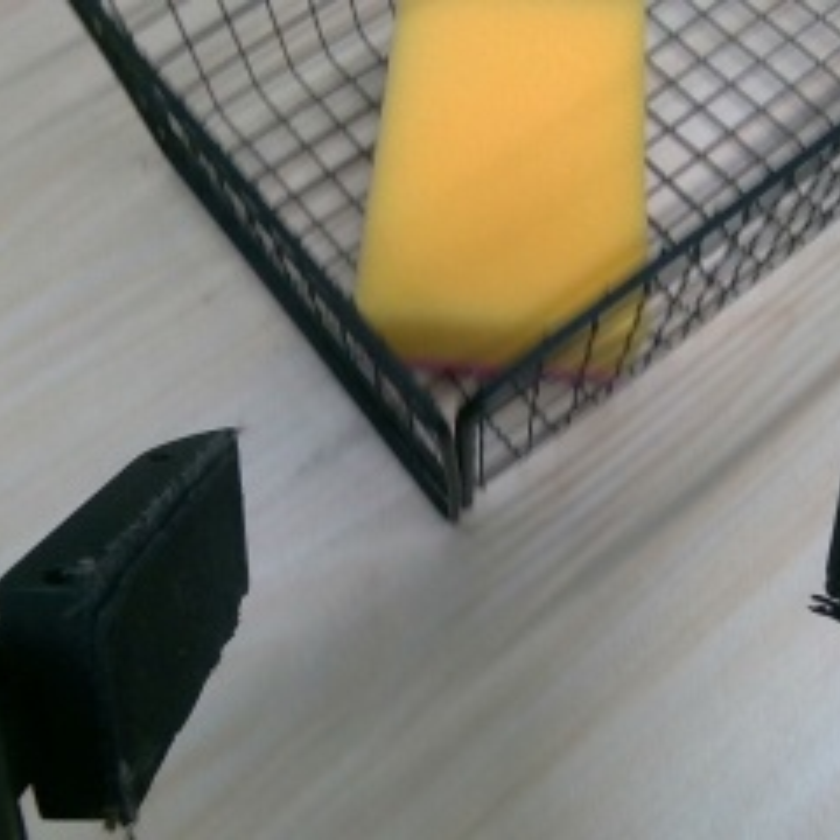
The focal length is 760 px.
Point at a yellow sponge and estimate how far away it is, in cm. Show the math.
Position in the image: (505, 218)
Edge pixels: (372, 183), (642, 183)
Apparent span = 642 - 372 = 270 px
True span ≈ 6.6 cm
Depth = focal length · true span / apparent span = 760 · 6.6 / 270 = 18.6 cm
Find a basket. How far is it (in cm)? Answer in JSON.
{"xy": [803, 89], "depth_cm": 23.5}
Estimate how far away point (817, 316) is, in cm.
21.1
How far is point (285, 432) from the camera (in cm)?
20.5
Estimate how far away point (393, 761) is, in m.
0.18
